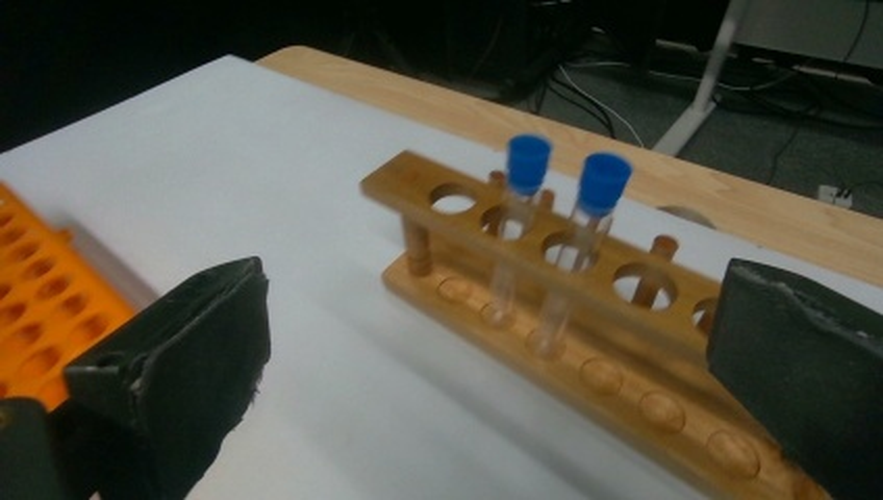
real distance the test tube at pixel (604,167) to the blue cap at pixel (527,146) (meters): 0.03
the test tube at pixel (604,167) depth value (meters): 0.15
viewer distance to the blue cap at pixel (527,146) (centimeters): 16
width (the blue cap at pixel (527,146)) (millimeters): 14
